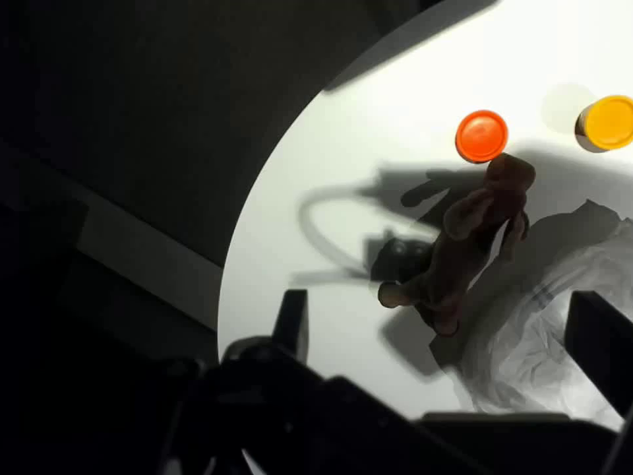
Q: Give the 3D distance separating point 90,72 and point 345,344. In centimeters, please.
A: Approximately 126.3cm.
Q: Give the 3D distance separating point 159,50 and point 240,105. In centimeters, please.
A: Approximately 27.8cm.
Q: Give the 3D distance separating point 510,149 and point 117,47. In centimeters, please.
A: Approximately 128.7cm.
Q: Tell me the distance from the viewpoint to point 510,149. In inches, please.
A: Approximately 20.7in.
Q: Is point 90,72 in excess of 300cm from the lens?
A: Nope.
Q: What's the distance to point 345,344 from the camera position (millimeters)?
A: Approximately 651mm.
